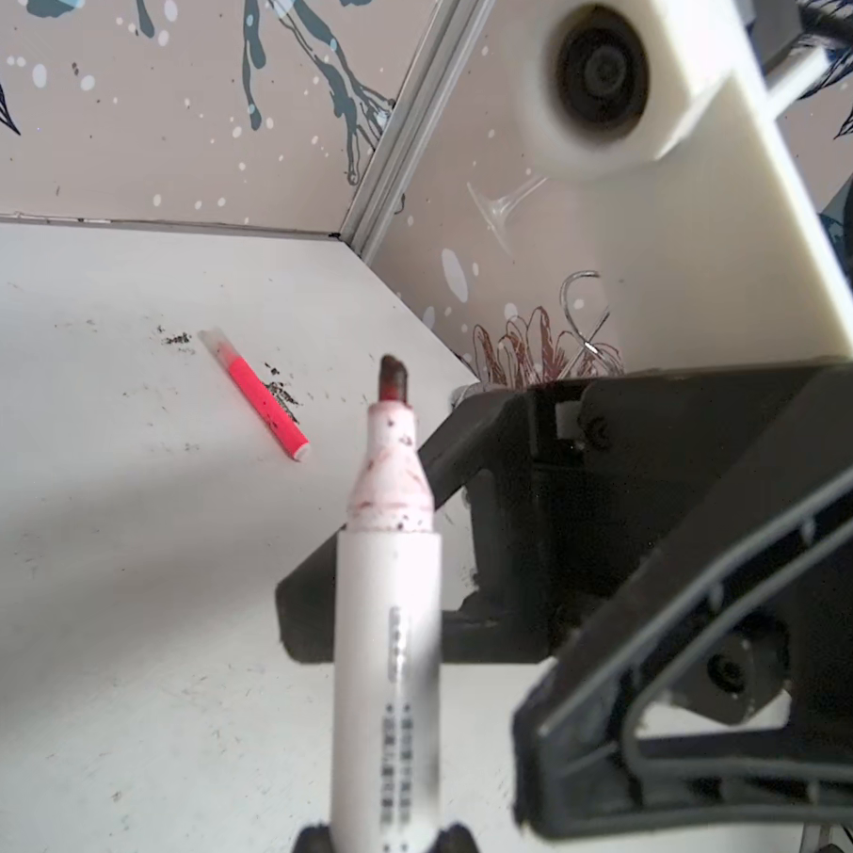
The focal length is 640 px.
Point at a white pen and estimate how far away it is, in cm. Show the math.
Position in the image: (387, 561)
Edges: (334, 712), (436, 713)
Apparent size = √((436 - 334)² + (713 - 712)²) = 102 px
Physical size ≈ 1.4 cm
Distance from the camera = focal length · physical size / apparent size = 640 · 1.4 / 102 = 8.8 cm
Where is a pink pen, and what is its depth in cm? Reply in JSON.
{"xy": [286, 431], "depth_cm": 47.3}
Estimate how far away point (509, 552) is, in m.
0.158
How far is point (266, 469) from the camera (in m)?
0.454
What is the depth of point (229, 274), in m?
0.607
